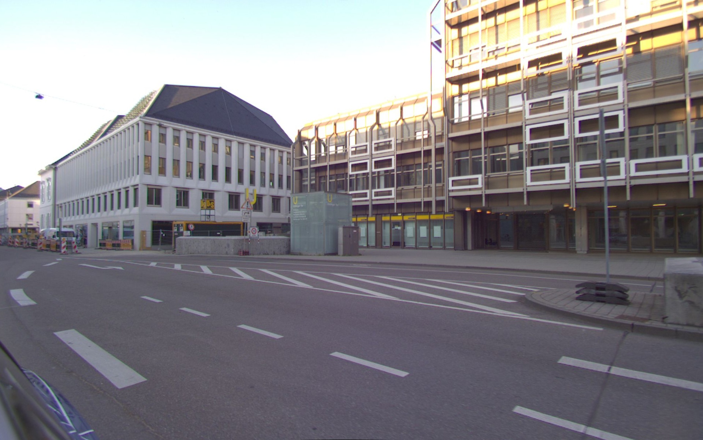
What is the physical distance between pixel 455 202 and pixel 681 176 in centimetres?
1188

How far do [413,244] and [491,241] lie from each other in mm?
8425

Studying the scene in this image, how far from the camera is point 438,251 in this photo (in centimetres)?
2936

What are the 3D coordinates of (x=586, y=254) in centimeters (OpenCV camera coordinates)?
(1546, 225, 2349)

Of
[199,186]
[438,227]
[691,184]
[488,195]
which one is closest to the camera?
[691,184]

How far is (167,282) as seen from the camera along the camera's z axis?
10296 mm

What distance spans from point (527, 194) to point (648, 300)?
1760 cm

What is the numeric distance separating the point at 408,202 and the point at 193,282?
22.1 meters

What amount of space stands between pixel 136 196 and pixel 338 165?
21666 millimetres

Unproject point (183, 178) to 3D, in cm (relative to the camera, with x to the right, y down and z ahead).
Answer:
(-1782, -425, 4008)

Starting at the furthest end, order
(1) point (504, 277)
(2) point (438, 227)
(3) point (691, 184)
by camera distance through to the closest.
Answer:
(2) point (438, 227)
(3) point (691, 184)
(1) point (504, 277)

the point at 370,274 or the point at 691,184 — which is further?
the point at 691,184

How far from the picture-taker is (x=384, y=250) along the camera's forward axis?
1256 inches

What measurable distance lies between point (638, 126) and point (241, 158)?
39.1m

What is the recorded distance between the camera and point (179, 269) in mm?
14446

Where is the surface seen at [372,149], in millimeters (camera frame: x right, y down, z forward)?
(2372, -5971, 32269)

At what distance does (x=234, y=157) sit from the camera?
44.8 meters

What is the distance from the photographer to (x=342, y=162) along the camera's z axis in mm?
34280

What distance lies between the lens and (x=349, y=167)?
33832mm

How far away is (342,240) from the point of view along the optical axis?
23318 mm

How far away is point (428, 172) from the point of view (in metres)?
30.1

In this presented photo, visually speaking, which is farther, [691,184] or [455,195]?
[455,195]

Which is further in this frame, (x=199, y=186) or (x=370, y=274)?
(x=199, y=186)
